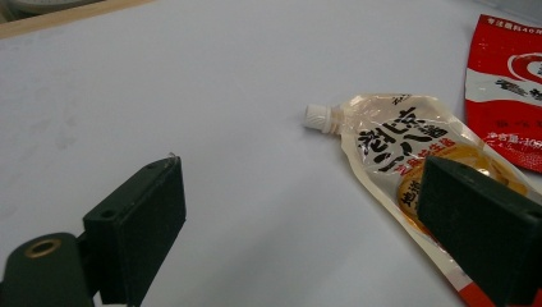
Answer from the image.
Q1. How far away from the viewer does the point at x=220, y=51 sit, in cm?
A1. I'd estimate 27.7cm.

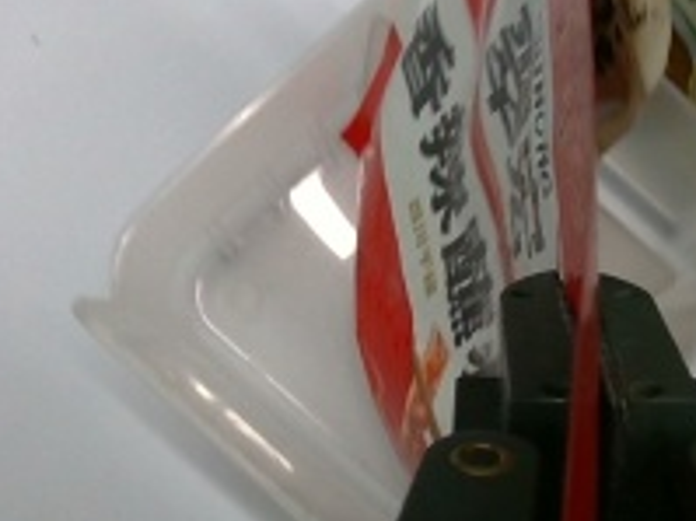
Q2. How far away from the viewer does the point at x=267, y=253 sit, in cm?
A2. I'd estimate 28.6cm.

